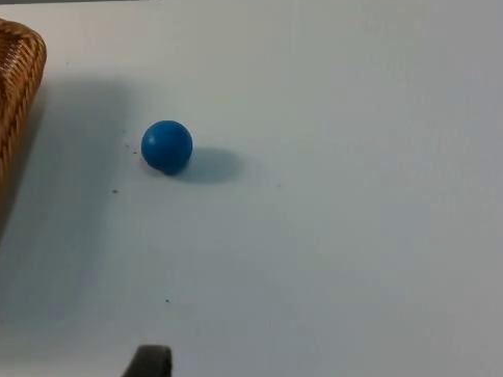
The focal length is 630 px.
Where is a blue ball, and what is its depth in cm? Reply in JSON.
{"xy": [166, 140], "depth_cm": 49.8}
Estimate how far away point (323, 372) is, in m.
0.401
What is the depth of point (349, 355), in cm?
40.7
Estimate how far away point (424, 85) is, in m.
0.578
